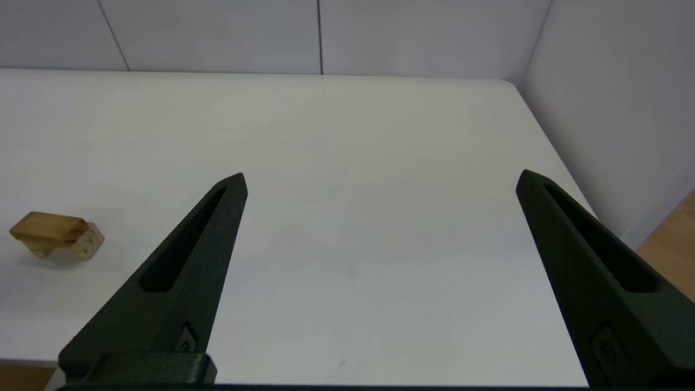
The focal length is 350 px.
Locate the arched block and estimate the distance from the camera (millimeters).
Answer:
(87, 243), 366 millimeters

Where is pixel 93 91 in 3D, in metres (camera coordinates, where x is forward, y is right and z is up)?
(0.670, -0.492, 0.206)

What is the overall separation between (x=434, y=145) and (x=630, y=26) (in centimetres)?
26.4

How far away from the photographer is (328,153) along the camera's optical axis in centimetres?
51.3

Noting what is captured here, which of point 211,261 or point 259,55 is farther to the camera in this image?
point 259,55

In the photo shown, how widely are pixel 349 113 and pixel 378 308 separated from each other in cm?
36.6

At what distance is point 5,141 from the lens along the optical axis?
0.542 metres

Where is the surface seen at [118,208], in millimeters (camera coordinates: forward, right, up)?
(431, -284, -13)

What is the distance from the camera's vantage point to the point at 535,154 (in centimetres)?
51.2

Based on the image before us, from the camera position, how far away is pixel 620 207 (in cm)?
41.3

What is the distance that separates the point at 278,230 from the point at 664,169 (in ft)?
1.352

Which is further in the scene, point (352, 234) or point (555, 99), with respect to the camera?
point (555, 99)

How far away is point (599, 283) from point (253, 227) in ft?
1.204

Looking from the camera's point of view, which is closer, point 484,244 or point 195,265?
point 195,265

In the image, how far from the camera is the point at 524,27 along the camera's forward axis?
2.023ft

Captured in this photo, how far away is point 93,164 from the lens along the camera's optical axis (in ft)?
1.635

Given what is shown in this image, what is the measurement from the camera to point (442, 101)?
63.0 cm

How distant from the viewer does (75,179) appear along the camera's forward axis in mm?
474
